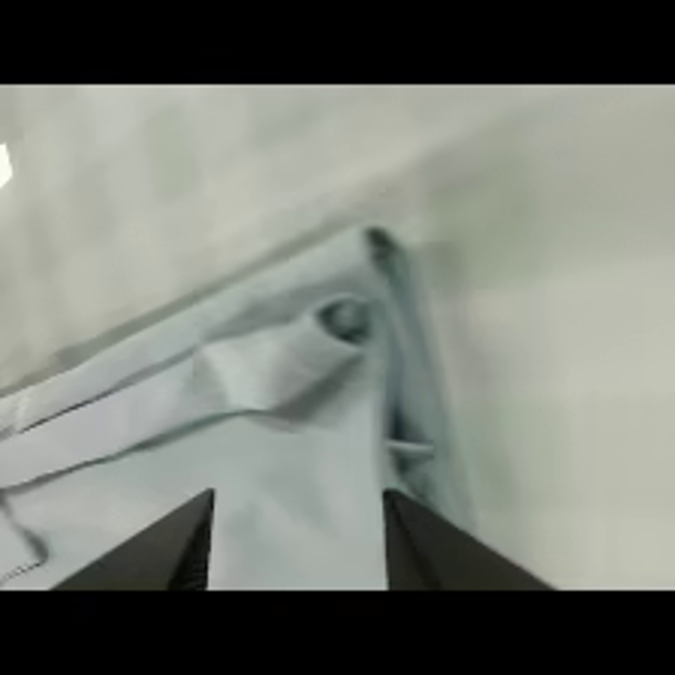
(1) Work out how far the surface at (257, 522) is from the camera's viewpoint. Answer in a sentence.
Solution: The estimated depth of the surface at (257, 522) from the camera is 36.1cm.
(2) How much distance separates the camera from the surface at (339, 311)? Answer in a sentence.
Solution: The distance from the camera to the surface at (339, 311) is 27.9cm.
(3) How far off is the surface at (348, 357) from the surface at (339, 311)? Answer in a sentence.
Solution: As the crow flies, the surface at (339, 311) to the surface at (348, 357) is 1.9cm.
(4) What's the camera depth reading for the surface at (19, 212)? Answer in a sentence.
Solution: Looking through the camera, the surface at (19, 212) is about 46.0cm away.
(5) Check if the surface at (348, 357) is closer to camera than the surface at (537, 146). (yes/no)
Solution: No.
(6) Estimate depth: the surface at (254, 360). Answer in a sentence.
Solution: The surface at (254, 360) lies at roughly 31.7cm from the camera.
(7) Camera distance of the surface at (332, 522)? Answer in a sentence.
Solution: The surface at (332, 522) sits 31.9cm from the camera.
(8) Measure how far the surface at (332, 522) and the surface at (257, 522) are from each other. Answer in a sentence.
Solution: The distance separating the surface at (332, 522) and the surface at (257, 522) is roughly 5.7cm.
